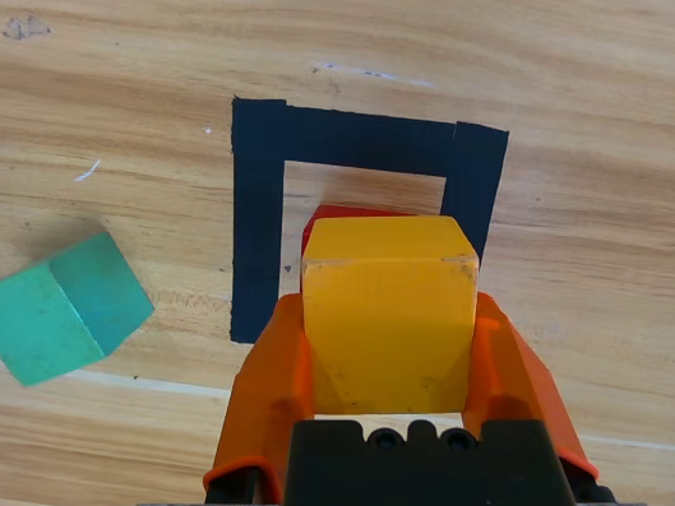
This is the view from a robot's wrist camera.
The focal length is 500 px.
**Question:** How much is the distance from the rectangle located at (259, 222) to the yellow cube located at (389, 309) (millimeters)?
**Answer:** 101 mm.

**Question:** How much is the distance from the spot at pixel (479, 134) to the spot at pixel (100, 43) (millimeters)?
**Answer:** 142 mm.

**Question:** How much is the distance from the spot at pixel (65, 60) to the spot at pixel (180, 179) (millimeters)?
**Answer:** 57 mm.

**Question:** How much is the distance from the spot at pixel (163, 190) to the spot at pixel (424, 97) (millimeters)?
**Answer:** 108 mm.

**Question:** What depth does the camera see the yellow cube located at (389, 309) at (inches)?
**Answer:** 4.7 in.

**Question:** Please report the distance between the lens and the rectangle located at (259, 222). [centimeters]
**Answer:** 20.5 cm.

